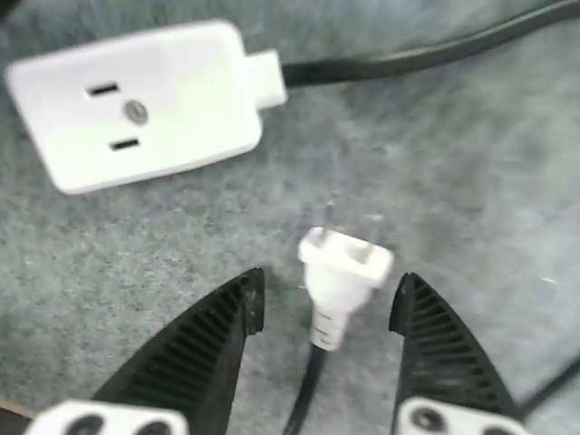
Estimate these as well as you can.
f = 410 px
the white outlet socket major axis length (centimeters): 6
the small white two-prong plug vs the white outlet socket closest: white outlet socket
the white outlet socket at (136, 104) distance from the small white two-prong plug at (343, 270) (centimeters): 7
